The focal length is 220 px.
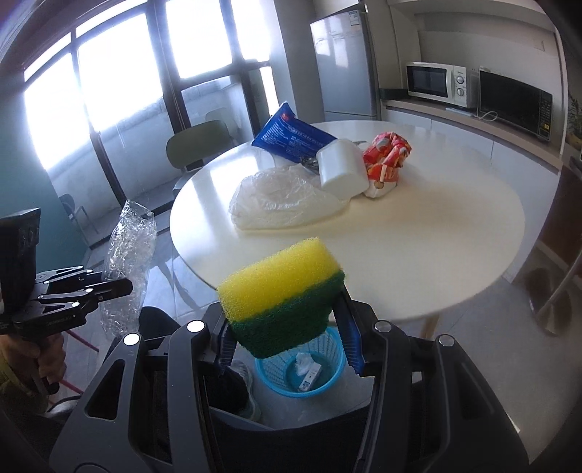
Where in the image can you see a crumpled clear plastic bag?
(280, 200)

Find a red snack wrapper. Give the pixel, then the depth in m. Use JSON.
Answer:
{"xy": [387, 160], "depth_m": 0.275}

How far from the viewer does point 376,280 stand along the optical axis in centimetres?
19.9

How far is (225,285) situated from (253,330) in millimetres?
23

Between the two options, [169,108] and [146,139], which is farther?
[146,139]

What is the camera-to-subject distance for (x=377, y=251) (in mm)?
228

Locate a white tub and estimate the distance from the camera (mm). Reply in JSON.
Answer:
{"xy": [342, 169], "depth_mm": 265}

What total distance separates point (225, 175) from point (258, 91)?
1.874 metres

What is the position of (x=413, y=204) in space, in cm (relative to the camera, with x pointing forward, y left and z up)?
(28.2, -17.6, 3.6)

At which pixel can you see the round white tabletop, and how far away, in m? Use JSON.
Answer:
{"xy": [418, 233], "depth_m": 0.236}

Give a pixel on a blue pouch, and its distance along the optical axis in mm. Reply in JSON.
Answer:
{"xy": [291, 138], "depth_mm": 366}

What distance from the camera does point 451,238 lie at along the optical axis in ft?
0.712

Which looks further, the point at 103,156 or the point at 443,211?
the point at 103,156

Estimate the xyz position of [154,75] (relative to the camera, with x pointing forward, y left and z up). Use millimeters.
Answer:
(1382, 1211, 1395)

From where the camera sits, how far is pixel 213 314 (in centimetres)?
8.8

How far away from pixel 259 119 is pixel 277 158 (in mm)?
1985

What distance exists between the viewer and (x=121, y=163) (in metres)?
2.257

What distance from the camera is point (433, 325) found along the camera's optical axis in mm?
402

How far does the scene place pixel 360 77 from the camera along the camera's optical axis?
1.137 meters

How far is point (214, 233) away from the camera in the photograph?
30.8cm

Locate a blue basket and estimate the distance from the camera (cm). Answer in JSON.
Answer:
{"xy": [309, 364], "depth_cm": 72.2}

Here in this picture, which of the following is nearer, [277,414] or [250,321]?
[250,321]

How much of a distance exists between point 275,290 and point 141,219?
18.7 cm
